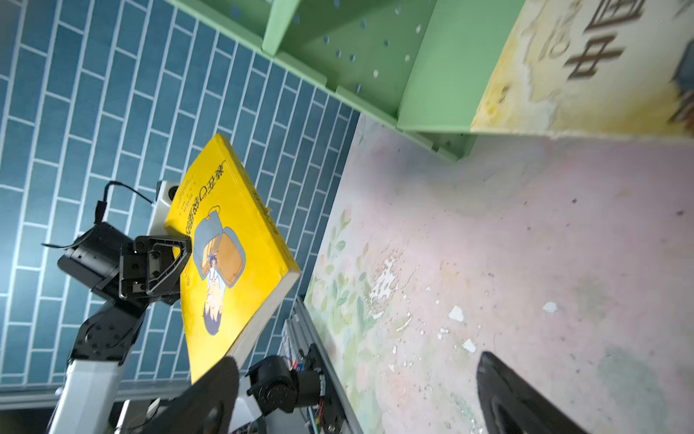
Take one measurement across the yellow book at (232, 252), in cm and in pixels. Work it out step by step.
Physical span ≈ 20.7 cm
Edge pixels: (212, 139), (250, 351)
Span in pixels = √((250 - 212)² + (351 - 139)²) = 215 px
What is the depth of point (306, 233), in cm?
76.9
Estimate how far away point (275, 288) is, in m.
0.165
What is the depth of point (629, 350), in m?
0.180
